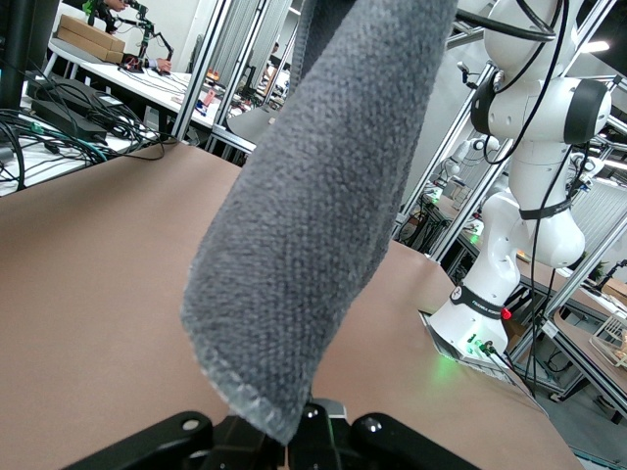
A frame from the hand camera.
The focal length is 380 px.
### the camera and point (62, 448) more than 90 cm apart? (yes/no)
No

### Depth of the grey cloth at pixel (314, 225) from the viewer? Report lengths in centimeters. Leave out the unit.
8.4

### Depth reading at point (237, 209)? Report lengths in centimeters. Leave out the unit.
8.6

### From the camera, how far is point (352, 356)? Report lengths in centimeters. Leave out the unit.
73.1

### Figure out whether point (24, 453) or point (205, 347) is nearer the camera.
point (205, 347)

